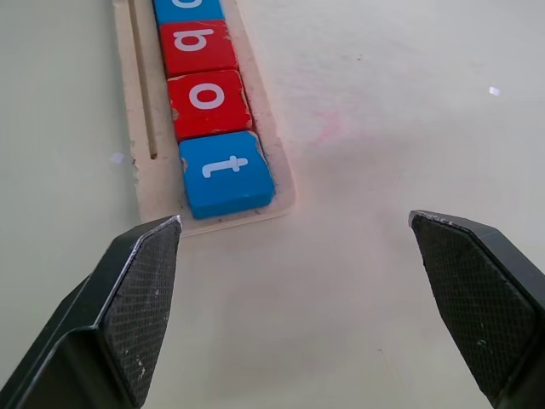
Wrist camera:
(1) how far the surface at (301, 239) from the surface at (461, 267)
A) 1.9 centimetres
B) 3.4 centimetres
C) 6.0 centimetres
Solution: C
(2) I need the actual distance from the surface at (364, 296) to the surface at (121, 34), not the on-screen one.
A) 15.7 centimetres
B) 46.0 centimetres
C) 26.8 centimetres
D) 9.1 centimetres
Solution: A
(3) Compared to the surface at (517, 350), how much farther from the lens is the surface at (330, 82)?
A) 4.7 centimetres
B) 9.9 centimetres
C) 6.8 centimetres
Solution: B
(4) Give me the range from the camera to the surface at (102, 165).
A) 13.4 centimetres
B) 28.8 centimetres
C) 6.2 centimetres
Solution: A
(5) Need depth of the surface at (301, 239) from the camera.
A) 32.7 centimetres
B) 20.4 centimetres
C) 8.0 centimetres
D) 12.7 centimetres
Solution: D
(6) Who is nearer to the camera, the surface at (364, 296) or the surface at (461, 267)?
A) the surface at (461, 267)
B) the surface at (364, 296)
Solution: A
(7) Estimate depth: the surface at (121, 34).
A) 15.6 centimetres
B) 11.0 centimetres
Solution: A
